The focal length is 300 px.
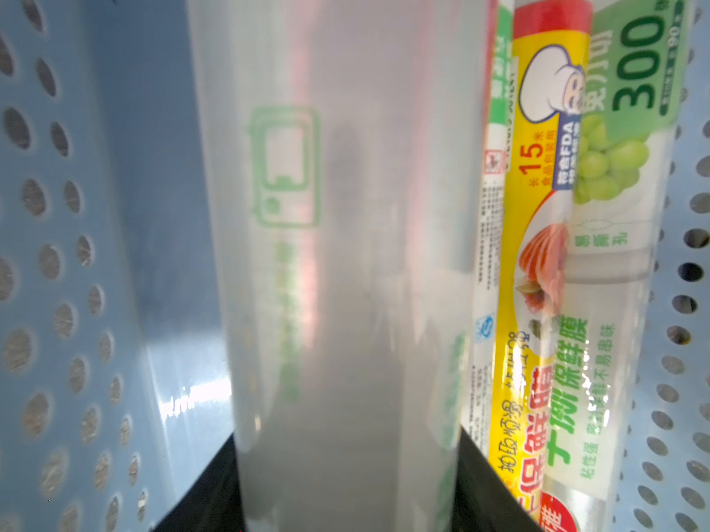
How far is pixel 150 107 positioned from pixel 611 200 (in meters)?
0.189

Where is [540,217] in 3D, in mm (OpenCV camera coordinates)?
(77, -19, 127)

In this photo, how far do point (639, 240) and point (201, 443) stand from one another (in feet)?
0.693

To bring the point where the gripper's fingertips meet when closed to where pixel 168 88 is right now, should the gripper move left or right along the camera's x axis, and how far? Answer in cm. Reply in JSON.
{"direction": "left", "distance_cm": 6.3}

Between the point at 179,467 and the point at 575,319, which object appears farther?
the point at 575,319

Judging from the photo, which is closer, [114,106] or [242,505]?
[242,505]

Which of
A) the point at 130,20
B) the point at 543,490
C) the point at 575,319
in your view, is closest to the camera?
the point at 130,20

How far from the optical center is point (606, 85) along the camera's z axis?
12.8cm

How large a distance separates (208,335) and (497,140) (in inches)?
5.27

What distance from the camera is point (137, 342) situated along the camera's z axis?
11.3cm

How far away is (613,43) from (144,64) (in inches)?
7.12

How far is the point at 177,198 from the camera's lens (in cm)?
11.0

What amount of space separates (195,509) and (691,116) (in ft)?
0.759

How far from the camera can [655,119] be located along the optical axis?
124 millimetres

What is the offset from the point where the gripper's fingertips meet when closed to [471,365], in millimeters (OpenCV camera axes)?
(48, -12, 22)

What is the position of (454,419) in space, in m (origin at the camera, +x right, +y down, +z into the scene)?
(0.036, 0.052, 0.110)

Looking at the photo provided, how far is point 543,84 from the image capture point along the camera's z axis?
0.116 m

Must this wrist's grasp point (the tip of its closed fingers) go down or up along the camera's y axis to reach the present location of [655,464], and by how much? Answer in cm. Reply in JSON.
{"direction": "down", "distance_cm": 5.2}

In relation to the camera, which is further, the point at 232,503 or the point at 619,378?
the point at 619,378

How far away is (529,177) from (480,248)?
0.041 meters

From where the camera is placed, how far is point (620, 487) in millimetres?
186

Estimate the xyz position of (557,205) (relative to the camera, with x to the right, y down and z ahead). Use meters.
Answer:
(0.083, -0.023, 0.126)

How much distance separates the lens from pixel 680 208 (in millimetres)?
146

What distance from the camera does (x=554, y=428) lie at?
0.167m

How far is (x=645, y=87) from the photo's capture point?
12.3cm

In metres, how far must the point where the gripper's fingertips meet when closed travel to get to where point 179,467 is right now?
0.088

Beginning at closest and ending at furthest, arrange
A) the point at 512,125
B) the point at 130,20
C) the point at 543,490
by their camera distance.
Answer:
the point at 130,20, the point at 512,125, the point at 543,490
